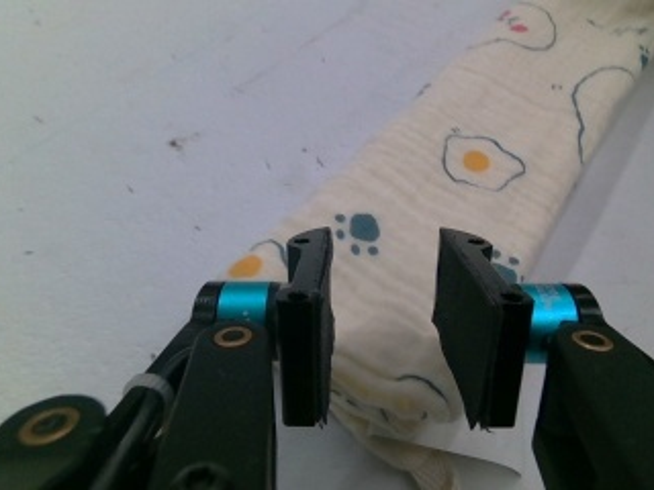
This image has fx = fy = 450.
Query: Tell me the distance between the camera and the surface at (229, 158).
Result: 7.0 inches
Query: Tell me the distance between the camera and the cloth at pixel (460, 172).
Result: 6.2 inches
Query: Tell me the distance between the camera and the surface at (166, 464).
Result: 1.8 inches
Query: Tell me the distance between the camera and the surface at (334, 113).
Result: 7.8 inches
